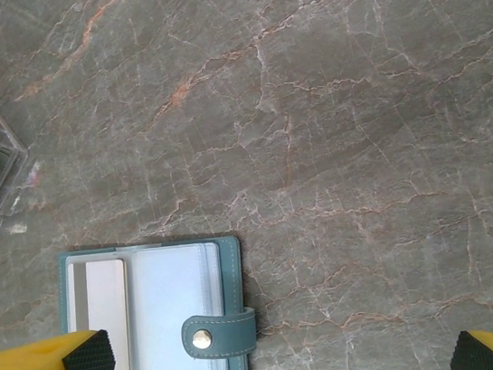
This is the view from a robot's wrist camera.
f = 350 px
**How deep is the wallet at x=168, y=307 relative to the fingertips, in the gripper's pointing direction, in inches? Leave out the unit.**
4.1

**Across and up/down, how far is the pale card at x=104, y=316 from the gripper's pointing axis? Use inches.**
left 4.8, down 3.8

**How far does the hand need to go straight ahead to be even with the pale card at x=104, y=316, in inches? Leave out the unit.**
4.7

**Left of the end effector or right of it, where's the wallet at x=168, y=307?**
left

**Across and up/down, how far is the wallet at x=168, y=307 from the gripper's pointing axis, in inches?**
left 2.8, down 3.0

